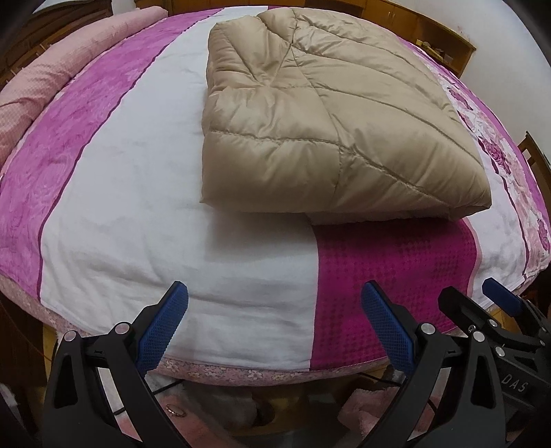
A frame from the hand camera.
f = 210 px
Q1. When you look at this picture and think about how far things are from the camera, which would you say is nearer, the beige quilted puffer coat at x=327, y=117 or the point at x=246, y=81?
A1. beige quilted puffer coat at x=327, y=117

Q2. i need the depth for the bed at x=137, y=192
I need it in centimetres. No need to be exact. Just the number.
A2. 16

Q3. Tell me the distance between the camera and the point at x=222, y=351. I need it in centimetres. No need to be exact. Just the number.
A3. 13

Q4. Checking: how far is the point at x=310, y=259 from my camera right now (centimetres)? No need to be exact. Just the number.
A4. 14

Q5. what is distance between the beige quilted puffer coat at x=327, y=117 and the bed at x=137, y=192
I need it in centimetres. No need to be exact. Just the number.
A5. 17

